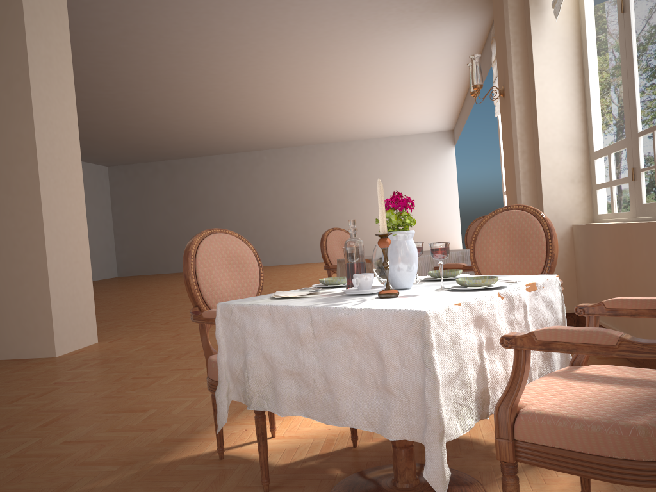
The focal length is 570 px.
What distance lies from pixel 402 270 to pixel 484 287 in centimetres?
27

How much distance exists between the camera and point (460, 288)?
155 cm

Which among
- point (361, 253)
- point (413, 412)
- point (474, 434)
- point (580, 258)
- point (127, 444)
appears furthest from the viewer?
point (580, 258)

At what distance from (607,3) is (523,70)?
0.87m

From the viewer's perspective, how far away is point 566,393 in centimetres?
137

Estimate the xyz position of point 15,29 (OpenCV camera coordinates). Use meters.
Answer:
(-2.68, -1.91, 4.87)

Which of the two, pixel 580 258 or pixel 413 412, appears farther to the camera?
pixel 580 258

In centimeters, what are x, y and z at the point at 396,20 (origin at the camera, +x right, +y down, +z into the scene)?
(102, -348, 849)

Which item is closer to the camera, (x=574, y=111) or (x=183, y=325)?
(x=574, y=111)

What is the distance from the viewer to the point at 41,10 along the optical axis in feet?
16.7

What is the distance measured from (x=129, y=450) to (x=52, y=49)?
4.21 meters

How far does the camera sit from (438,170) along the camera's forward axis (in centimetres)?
1868

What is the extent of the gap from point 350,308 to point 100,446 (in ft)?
5.68

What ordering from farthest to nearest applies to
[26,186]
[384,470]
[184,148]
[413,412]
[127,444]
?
[184,148], [26,186], [127,444], [384,470], [413,412]

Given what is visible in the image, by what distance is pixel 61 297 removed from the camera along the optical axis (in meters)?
5.07

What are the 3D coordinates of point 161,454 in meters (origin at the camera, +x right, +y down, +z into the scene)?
(-0.70, 0.85, 2.39)

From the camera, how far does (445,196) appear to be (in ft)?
61.3

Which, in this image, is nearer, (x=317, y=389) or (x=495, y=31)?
(x=317, y=389)

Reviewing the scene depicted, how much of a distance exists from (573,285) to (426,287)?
9.81ft

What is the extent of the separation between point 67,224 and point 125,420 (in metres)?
2.92

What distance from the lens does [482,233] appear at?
253 cm

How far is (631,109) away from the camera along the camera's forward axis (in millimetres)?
3357

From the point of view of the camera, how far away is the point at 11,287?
4973mm
